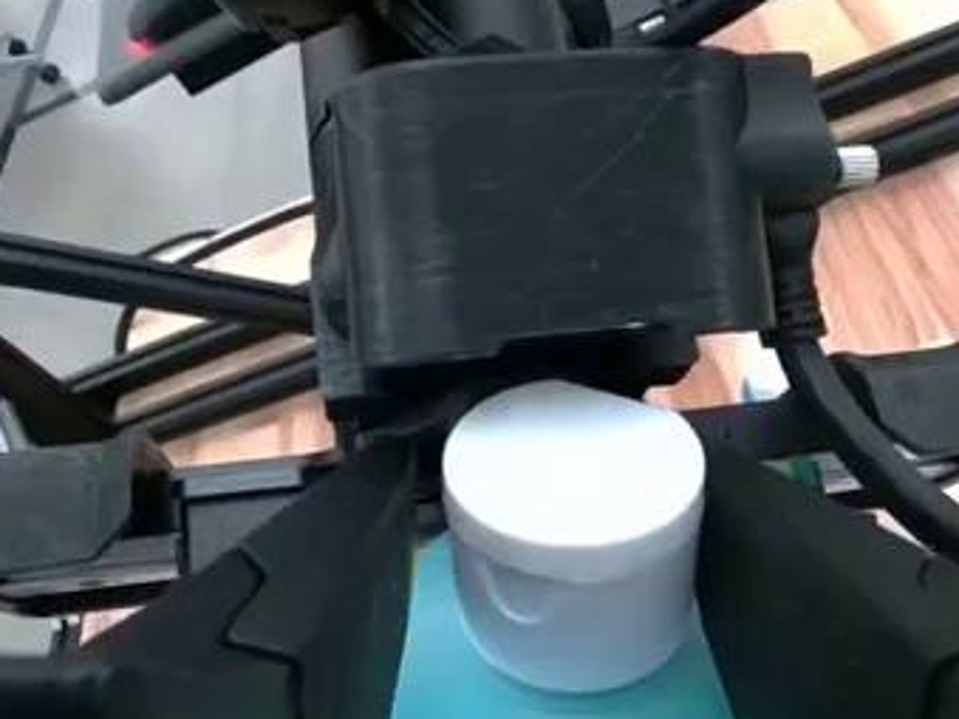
range to the white cap at pixel (564, 570) ... 8.9 centimeters
width of the white cap at pixel (564, 570) in scene ... 2.5 centimeters
